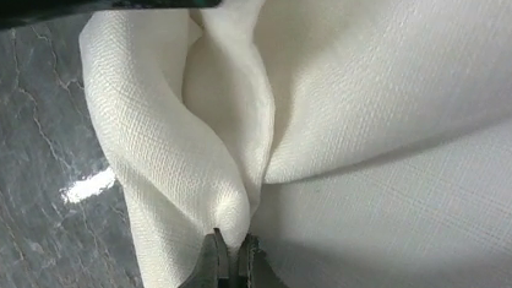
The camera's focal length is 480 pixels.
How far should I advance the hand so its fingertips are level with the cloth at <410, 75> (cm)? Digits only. 1.2
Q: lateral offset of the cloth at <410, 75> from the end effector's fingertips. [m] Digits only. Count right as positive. +0.042
